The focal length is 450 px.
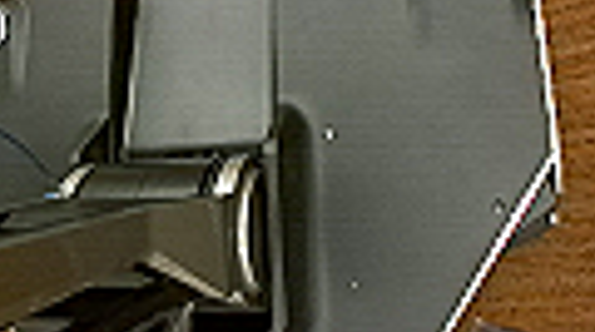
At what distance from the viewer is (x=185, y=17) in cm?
49.8

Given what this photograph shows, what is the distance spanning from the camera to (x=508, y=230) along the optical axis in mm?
384

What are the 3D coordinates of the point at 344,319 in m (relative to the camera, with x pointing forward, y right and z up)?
(0.401, 0.040, -0.133)

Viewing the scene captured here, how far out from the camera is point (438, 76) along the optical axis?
40.2 cm

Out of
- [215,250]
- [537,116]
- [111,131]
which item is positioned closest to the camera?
[215,250]

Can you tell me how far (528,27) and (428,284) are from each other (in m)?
0.233

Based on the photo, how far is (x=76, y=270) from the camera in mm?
200

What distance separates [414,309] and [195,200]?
0.210 meters

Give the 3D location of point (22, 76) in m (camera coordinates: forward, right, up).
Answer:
(0.517, -0.336, 0.109)

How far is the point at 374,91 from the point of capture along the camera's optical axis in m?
0.412

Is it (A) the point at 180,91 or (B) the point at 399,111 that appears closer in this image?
(B) the point at 399,111

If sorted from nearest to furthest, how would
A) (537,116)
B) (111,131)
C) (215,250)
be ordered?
(215,250), (537,116), (111,131)

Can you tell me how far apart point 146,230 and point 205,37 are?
300 millimetres

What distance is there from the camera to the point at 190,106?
1.601 feet

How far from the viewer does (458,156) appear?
1.296 feet

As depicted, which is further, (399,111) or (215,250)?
(399,111)

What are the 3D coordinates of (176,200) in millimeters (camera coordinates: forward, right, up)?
(305, -84, -24)

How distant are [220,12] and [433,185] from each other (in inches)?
11.41

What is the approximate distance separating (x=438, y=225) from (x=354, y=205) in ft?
0.234

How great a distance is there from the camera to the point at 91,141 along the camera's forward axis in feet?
1.605

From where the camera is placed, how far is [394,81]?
410 millimetres

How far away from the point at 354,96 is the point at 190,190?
17.5cm

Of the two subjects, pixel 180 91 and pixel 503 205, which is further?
pixel 180 91
